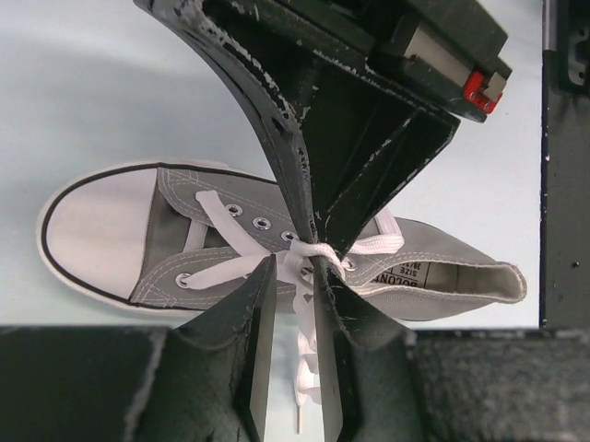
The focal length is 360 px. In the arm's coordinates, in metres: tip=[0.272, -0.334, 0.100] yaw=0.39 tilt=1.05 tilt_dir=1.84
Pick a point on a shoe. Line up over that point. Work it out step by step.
Shoe: at (127, 237)
Where the gripper would land: (290, 267)
Gap right in the image ≈ -0.076 m
Gap up in the image ≈ 0.016 m
Image right, in the arm's axes = (cos(yaw), sin(yaw)) = (cos(0.39), sin(0.39)) = (0.925, 0.380)
Image up, in the arm's axes = (-sin(yaw), cos(yaw)) = (-0.380, 0.925)
Move = gap right * image right + gap up * image up = -0.076 * (0.925, 0.380) + 0.016 * (-0.380, 0.925) = (-0.076, -0.014) m
New position = tip + move = (0.272, -0.334) + (-0.076, -0.014) = (0.196, -0.348) m
Distance to move = sqrt((-0.076)^2 + (-0.014)^2) = 0.077 m
Lined up before the move (within 0.02 m)? 0.077 >= 0.02, so no
